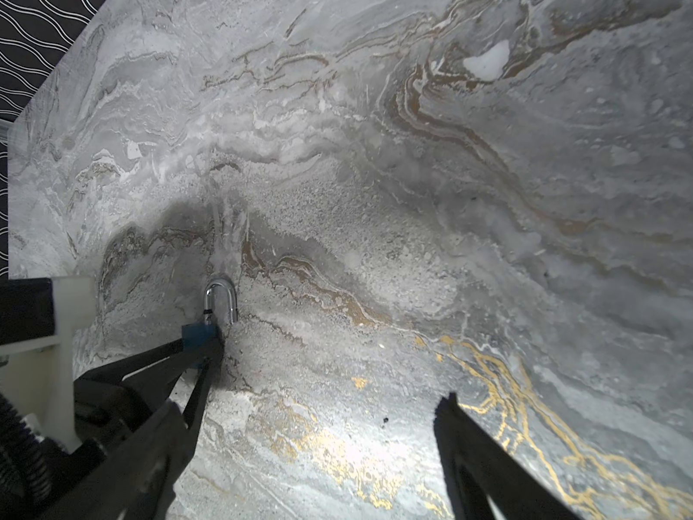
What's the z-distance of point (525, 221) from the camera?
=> Approx. 15.8cm
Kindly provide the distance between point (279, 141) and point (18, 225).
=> Approx. 61.3cm
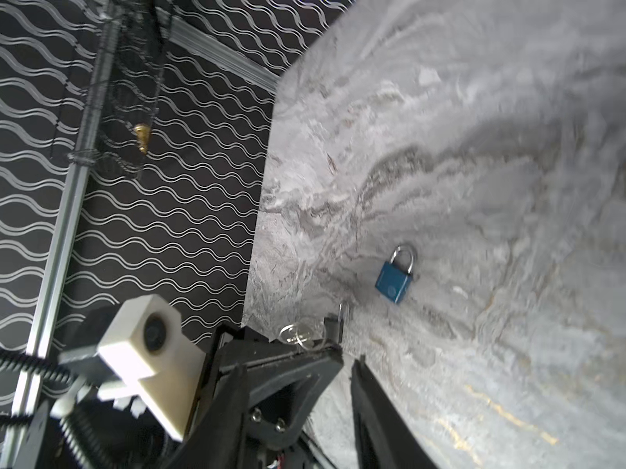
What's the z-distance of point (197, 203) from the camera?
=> Approx. 66.4cm
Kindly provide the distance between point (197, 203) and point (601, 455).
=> Approx. 71.5cm
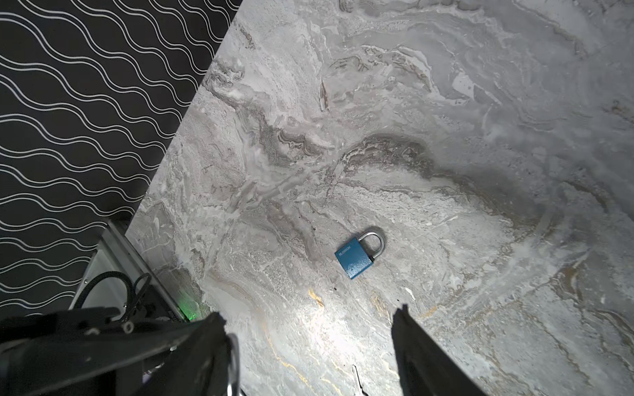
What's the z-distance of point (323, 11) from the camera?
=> Approx. 39.0cm
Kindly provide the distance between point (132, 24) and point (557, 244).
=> Approx. 68.5cm
